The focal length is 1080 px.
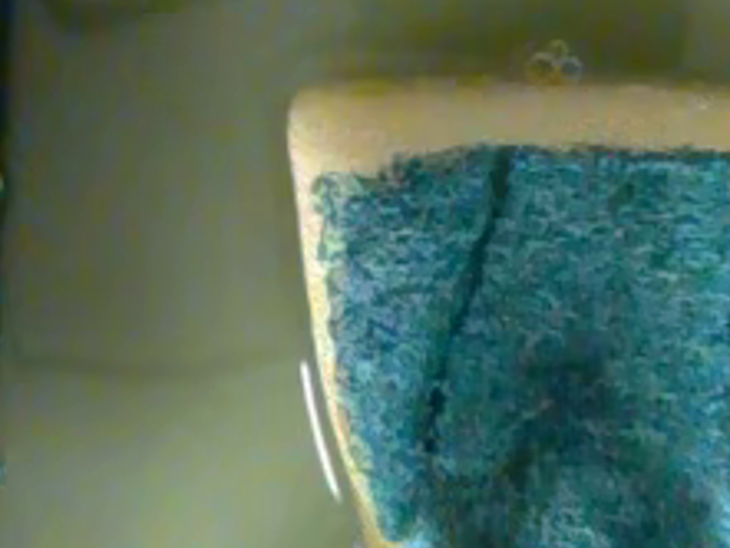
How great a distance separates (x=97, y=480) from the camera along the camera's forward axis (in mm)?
128

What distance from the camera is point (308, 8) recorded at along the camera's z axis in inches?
4.35

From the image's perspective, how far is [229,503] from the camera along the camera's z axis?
12.6 cm

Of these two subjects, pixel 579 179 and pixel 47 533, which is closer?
pixel 579 179

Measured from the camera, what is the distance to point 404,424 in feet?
0.31

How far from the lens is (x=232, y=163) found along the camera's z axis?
4.56 inches

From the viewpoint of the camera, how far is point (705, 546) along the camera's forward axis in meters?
0.09

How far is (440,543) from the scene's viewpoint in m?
0.10

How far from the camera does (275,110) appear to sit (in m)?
0.11

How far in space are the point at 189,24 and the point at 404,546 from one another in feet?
0.18

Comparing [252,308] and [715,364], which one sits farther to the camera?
[252,308]

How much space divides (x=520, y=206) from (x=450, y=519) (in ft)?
0.10

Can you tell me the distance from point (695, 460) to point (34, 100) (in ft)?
0.25

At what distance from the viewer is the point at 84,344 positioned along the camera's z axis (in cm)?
12.4

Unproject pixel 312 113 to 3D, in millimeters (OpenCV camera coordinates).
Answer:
(-5, -15, 107)

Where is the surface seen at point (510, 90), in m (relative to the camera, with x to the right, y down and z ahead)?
(0.014, -0.017, 0.101)

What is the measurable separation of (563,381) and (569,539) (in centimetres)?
1.4

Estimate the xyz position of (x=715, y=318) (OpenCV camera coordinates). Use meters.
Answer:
(0.030, 0.004, 0.089)

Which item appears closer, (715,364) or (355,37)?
(715,364)

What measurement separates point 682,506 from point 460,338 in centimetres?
2.5
